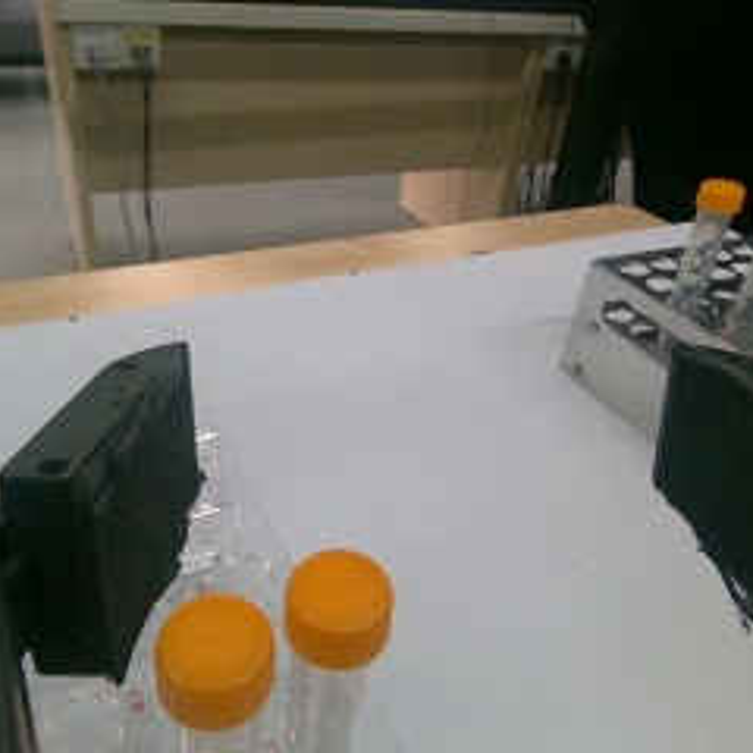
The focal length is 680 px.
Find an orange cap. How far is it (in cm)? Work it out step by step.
Pixel: (340, 591)
Edges: (340, 550), (340, 669)
Size in pixels = 669 - 550 = 119 px
Actual size ≈ 2.2 cm
Distance from the camera = focal length · actual size / size in pixels = 680 · 2.2 / 119 = 12.6 cm
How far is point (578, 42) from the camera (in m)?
1.769
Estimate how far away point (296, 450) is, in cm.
34.5
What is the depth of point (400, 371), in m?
0.411
